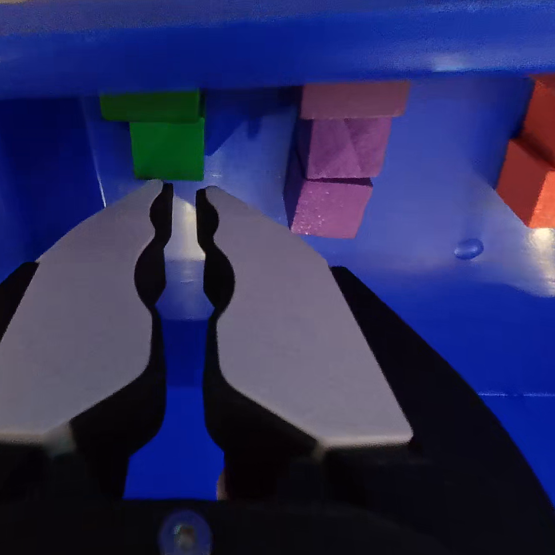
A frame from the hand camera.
The spot at pixel <295, 523> sits 57 millimeters from the camera.
The estimated distance from the spot at pixel <323, 408> to the spot at pixel <272, 308> is 21 millimeters.
The segment joining the spot at pixel <264, 47> and the spot at pixel <111, 310> has a length of 55 millimeters.
Between the spot at pixel <323, 408> and the spot at pixel <264, 47>, the object deeper in the scene is the spot at pixel <323, 408>.
From where the picture was taken, the spot at pixel <272, 308> is about 88 millimeters away.
